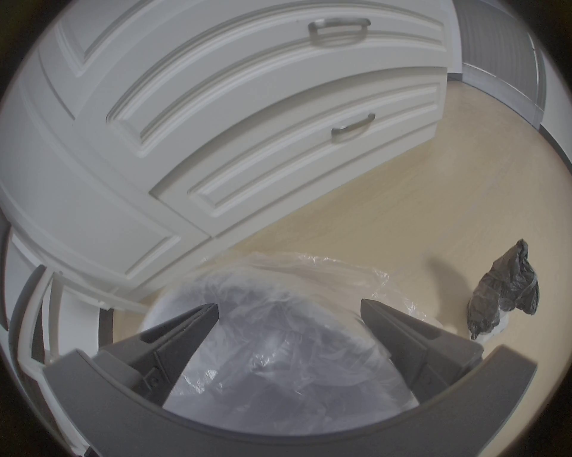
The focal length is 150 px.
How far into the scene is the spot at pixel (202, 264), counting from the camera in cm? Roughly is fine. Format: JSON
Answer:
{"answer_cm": 43}
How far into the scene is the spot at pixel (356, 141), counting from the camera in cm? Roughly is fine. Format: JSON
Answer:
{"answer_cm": 29}
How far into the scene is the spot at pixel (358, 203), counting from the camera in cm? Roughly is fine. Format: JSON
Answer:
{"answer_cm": 36}
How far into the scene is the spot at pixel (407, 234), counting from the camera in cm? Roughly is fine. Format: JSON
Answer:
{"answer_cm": 28}
